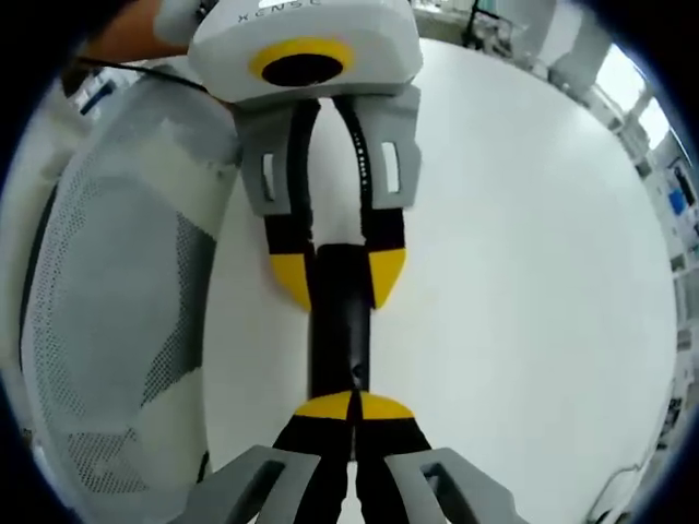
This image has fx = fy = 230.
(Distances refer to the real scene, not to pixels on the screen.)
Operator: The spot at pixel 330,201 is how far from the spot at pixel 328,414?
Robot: 15.6 centimetres.
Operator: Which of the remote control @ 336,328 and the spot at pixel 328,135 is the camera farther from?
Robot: The spot at pixel 328,135.
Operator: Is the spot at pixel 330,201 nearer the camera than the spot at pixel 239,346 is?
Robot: No.
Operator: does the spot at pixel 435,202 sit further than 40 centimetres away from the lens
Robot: No.
